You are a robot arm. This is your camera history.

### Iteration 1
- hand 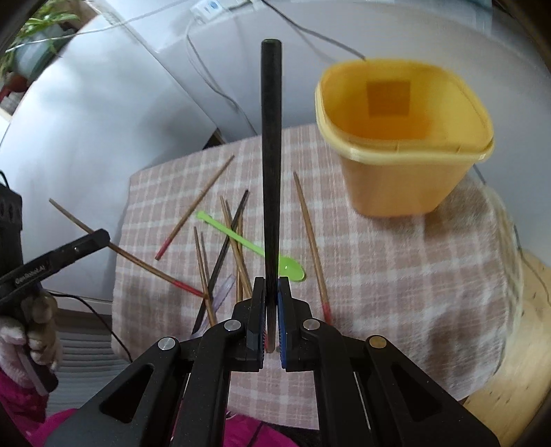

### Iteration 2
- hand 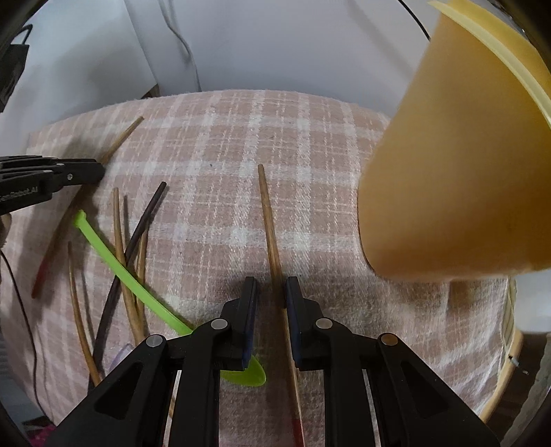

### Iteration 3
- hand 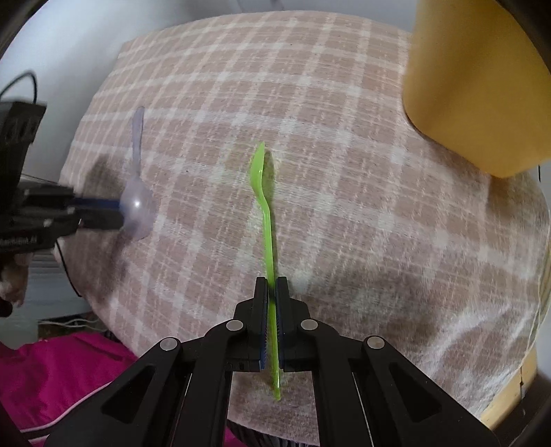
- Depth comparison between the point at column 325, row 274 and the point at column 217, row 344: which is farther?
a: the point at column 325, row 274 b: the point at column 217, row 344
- a
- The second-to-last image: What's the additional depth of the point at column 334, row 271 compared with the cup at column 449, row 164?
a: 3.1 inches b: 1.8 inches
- a
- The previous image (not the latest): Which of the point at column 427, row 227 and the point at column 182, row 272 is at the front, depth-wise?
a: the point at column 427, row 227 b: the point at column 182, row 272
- a
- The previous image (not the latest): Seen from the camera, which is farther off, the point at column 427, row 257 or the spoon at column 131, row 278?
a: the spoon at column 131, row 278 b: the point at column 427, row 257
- a
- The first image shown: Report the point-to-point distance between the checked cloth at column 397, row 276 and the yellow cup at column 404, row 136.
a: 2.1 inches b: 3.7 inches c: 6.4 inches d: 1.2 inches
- c
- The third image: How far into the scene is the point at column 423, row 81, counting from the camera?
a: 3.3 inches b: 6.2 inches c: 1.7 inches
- a
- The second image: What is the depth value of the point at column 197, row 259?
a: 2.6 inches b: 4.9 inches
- b
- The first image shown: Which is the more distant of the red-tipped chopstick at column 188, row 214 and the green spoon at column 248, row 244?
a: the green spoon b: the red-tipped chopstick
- b
